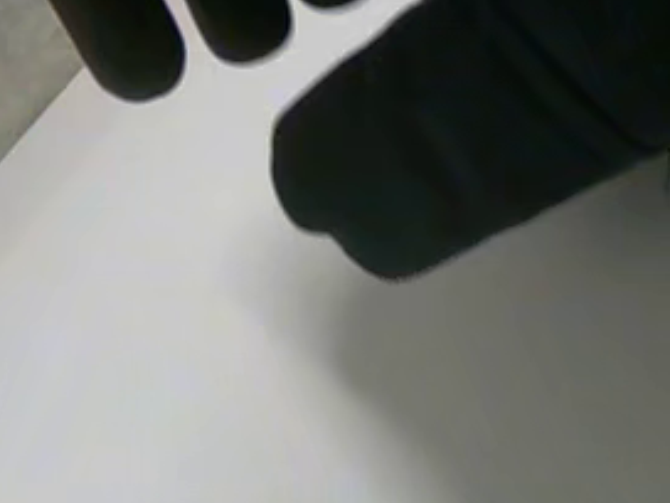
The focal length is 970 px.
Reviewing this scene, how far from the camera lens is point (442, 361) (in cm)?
25.8

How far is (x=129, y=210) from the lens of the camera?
1.340 ft

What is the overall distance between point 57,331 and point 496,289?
19.9 cm

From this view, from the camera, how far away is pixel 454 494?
23.2 cm

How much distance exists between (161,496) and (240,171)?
5.00 inches

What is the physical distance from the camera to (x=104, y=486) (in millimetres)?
318

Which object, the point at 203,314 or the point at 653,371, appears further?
the point at 203,314

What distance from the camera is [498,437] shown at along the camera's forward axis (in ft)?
0.768

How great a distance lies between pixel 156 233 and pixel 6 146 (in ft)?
0.707

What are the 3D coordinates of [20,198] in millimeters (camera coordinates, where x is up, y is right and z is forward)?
(28, -155, 495)

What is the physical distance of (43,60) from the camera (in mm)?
557

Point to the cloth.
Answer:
[447,131]

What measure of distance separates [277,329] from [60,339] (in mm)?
120

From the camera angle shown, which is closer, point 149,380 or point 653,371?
point 653,371

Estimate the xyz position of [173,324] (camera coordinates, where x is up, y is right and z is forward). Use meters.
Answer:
(-0.024, -0.054, 0.341)

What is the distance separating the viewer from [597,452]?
216mm

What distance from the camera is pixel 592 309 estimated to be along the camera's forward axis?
0.239 meters
